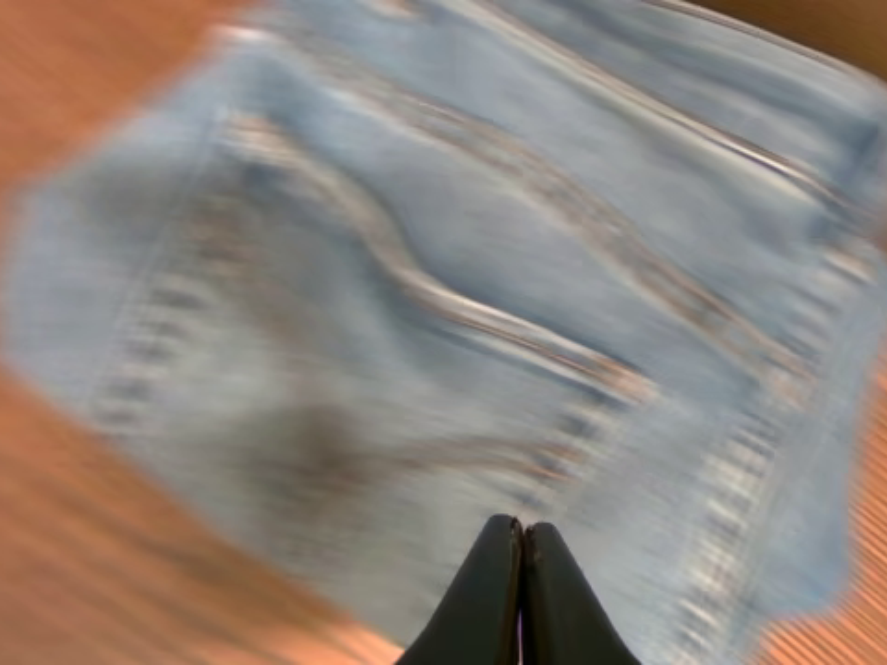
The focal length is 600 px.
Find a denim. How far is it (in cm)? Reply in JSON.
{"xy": [455, 276], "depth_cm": 22.6}
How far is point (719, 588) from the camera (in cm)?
22.9
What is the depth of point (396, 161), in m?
0.23
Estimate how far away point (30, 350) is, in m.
0.19
